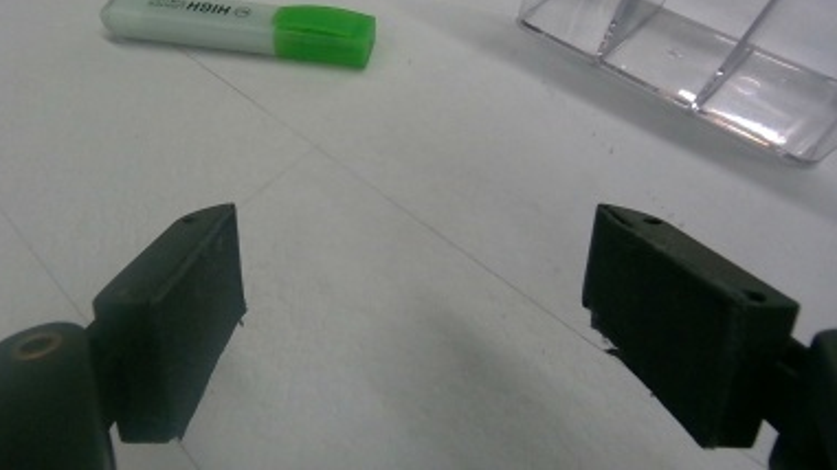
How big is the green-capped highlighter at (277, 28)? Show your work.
Real size: about 12.0 cm
Edges: (106, 6), (374, 41)
Apparent size = sqrt((374 - 106)^2 + (41 - 6)^2) = 270 px
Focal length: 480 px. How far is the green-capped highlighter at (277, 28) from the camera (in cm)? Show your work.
Distance from the camera = focal length * real size / apparent size = 480 * 12.0 / 270 = 21.3 cm
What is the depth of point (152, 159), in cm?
17.6
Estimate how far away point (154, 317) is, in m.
0.06
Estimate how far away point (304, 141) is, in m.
0.18
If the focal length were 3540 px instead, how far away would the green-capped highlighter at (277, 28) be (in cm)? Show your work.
Distance from the camera = focal length * real size / apparent size = 3540 * 12.0 / 270 = 157.3 cm
